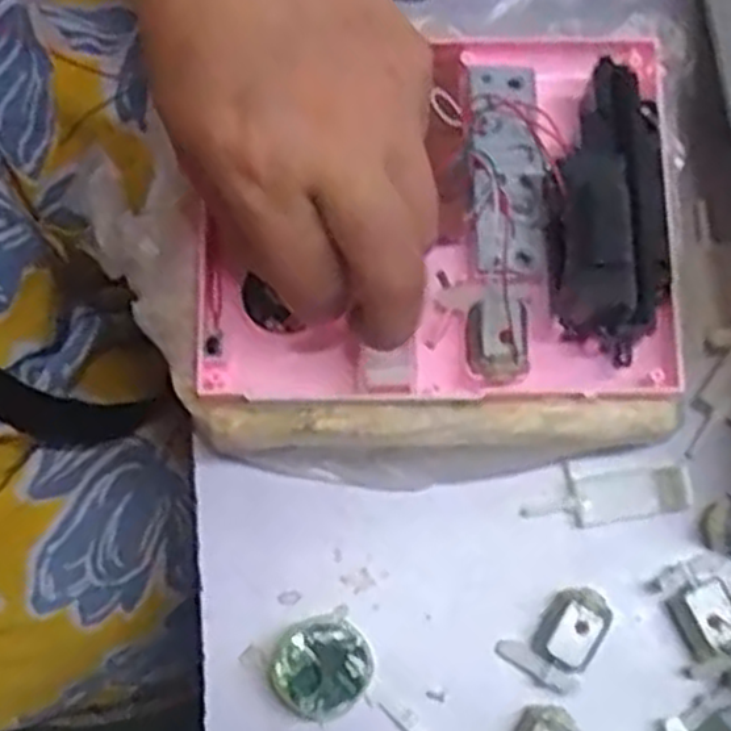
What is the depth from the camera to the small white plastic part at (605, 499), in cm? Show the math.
Opposite edges: (522, 504), (691, 504)
Actual size across the line of sight ≈ 6.1 cm
Apparent size = 691 - 522 = 169 px
Focal length ≈ 980 px
Distance from the camera = focal length · actual size / apparent size = 980 · 6.1 / 169 = 35.4 cm
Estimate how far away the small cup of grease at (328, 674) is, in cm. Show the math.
Opposite edges: (267, 668), (375, 667)
Actual size across the line of sight ≈ 3.8 cm
Apparent size = √((375 - 267)² + (668 - 667)²) = 108 px
Distance from the camera = focal length · actual size / apparent size = 980 · 3.8 / 108 = 34.5 cm
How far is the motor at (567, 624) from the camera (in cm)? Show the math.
Opposite edges: (597, 591), (553, 666)
Actual size across the line of sight ≈ 3.0 cm
Apparent size = √((597 - 553)² + (666 - 591)²) = 87 px
Distance from the camera = focal length · actual size / apparent size = 980 · 3.0 / 87 = 33.8 cm
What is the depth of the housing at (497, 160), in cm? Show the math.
Opposite edges: (198, 294), (670, 297)
Actual size across the line of sight ≈ 16.0 cm
Apparent size = √((670 - 198)² + (297 - 294)²) = 472 px
Distance from the camera = focal length · actual size / apparent size = 980 · 16.0 / 472 = 33.2 cm
